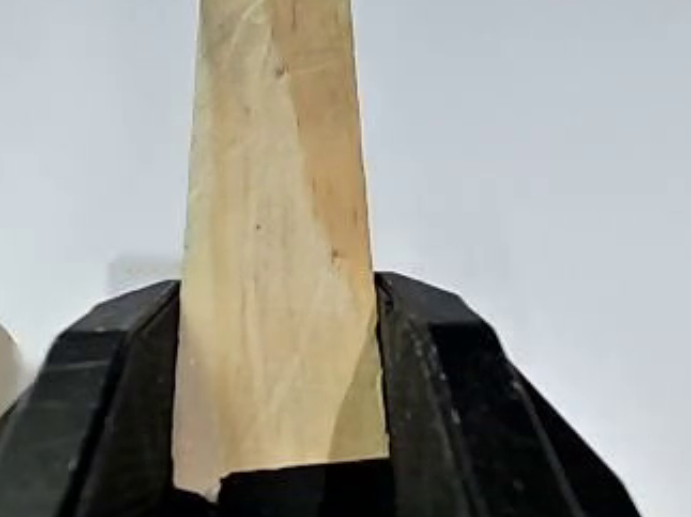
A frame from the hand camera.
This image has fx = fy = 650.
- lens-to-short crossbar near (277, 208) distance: 103 millimetres
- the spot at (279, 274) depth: 97 millimetres
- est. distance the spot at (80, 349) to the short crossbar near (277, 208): 42 millimetres
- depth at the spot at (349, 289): 97 millimetres
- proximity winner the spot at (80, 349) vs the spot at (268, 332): The spot at (80, 349)
